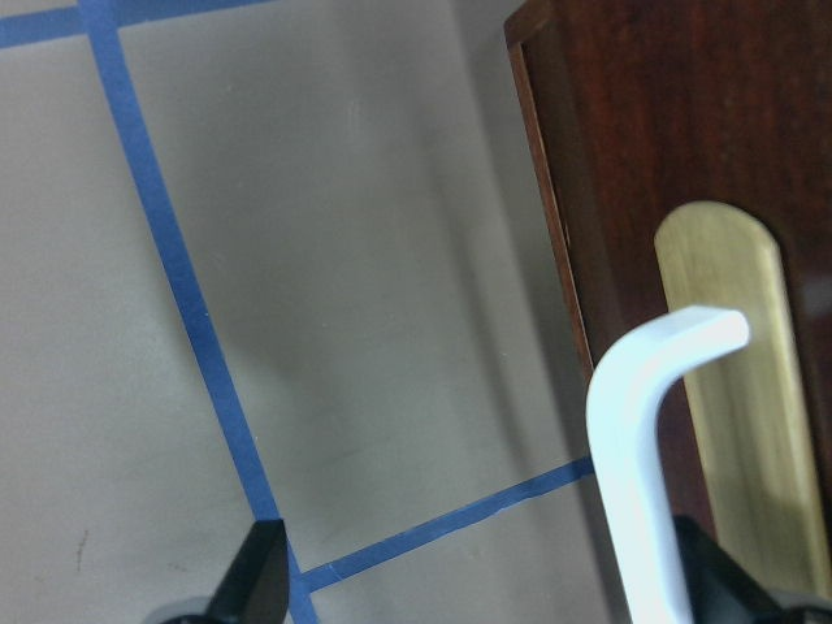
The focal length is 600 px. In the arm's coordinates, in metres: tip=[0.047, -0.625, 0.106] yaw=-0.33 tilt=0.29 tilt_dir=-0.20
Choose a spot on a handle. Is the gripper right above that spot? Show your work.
Handle: at (637, 455)
Going straight down, the gripper lands at: (378, 427)
Gap right in the picture ~ 0.027 m
Gap up in the picture ~ 0.028 m (as if seen from straight overhead; perspective puts the point's pixel below the landing spot)
Picture right, in the arm's axes = (cos(yaw), sin(yaw)) = (cos(-0.33), sin(-0.33)) = (0.946, -0.324)
Picture up, in the arm's axes = (-sin(yaw), cos(yaw)) = (0.324, 0.946)
Move = gap right * picture right + gap up * picture up = 0.027 * (0.946, -0.324) + 0.028 * (0.324, 0.946) = (0.035, 0.018) m
New position = tip + move = (0.047, -0.625) + (0.035, 0.018) = (0.082, -0.607) m
Length of the move = sqrt(0.035**2 + 0.018**2) = 0.039 m
Lined up (within 0.02 m)? 0.039 >= 0.02, so no
